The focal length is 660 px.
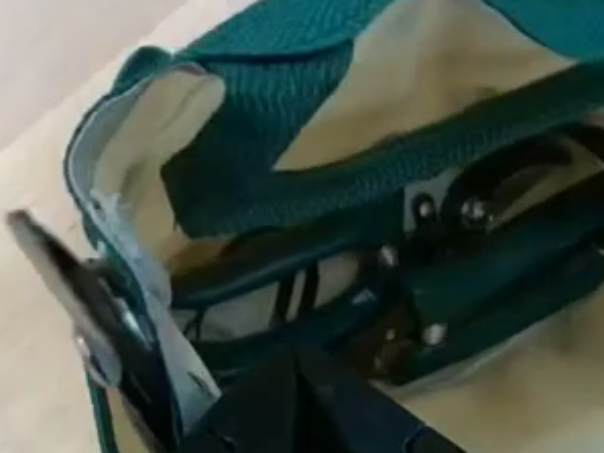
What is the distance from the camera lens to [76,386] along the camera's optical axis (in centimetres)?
21.4

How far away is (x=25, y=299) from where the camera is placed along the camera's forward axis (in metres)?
0.210

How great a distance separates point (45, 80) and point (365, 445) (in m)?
0.184

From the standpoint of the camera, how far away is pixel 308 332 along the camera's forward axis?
0.186 m

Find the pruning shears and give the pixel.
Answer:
[497,261]

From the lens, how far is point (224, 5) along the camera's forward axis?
0.231 meters

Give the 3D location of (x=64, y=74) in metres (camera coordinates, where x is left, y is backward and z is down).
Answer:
(0.080, -0.214, -0.051)

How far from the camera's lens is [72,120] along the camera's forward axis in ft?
0.705

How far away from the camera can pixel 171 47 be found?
224 mm

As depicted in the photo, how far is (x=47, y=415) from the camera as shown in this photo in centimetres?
21.1

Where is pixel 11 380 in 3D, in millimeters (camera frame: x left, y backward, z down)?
(97, -208, 51)

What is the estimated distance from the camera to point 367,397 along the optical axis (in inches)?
3.28
